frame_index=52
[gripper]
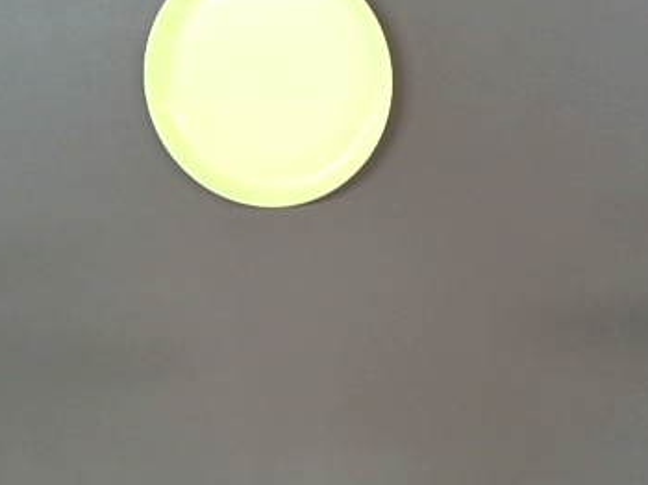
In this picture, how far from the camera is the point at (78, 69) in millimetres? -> 568 millimeters.
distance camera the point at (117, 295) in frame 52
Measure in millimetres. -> 613 millimeters.
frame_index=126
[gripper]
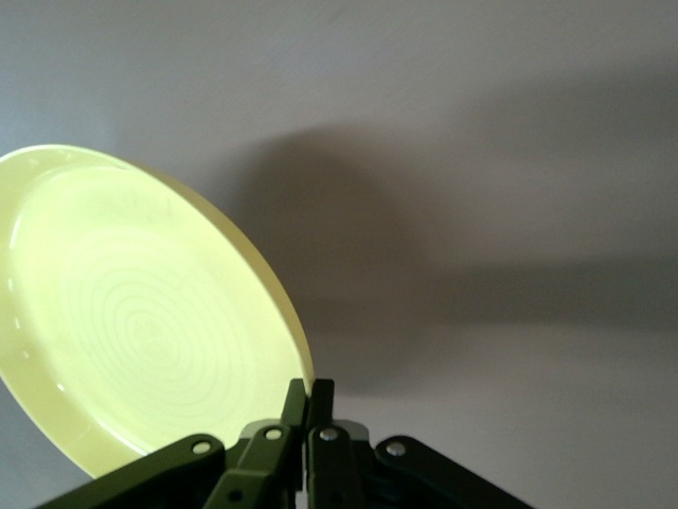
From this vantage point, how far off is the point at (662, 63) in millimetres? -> 169 millimeters.
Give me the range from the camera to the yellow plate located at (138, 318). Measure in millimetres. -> 186 millimeters.
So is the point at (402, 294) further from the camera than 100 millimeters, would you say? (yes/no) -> Yes.
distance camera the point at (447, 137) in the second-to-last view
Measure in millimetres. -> 545 millimeters.
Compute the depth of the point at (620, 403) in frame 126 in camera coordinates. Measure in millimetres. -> 235 millimeters.
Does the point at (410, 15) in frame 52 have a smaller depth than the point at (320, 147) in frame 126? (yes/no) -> No.
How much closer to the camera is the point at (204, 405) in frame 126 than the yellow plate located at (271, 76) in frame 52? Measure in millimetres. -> 354 millimeters.
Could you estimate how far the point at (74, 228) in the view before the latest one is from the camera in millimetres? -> 602 millimeters.
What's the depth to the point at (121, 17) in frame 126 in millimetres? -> 243 millimeters.
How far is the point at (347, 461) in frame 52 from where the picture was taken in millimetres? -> 628 millimeters.
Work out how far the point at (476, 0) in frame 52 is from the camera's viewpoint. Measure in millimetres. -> 518 millimeters.
